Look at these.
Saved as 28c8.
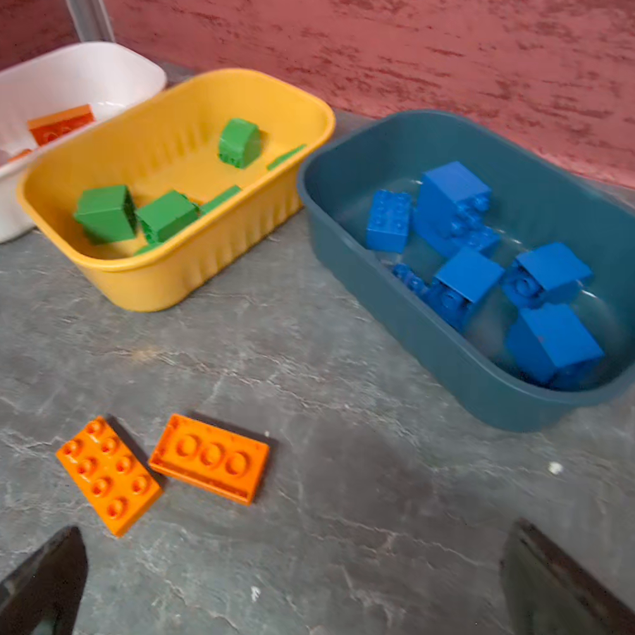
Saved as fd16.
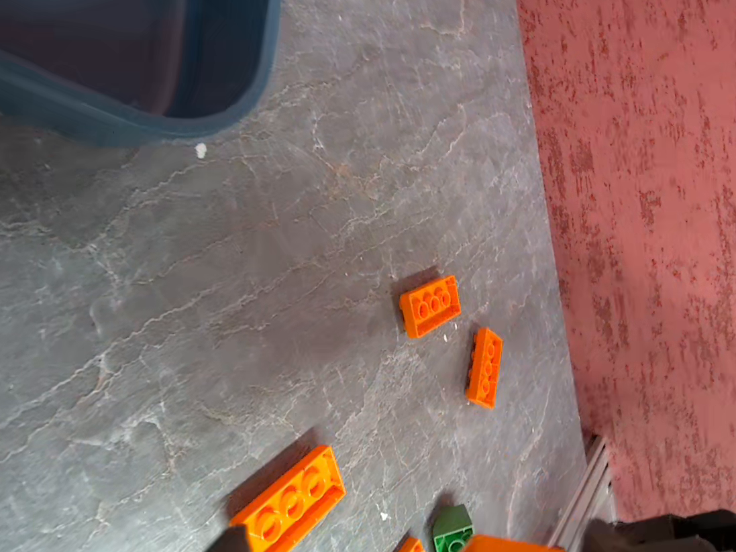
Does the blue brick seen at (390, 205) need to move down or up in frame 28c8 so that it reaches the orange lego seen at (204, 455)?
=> down
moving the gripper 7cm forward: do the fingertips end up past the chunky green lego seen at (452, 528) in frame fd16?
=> no
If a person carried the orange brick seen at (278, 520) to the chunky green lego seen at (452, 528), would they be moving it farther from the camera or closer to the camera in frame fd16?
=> farther
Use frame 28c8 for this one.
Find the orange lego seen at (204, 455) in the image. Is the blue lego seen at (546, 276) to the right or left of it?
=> right
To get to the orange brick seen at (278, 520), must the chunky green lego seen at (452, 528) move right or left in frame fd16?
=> left
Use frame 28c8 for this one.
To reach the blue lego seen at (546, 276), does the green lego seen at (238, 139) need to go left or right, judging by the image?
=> right
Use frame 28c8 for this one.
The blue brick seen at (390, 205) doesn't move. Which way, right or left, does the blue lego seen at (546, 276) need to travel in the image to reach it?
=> left
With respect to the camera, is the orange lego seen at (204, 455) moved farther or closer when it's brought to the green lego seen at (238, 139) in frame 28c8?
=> farther
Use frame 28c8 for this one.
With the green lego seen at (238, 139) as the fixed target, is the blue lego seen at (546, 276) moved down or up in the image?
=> up
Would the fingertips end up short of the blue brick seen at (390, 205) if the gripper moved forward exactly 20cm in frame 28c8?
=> yes
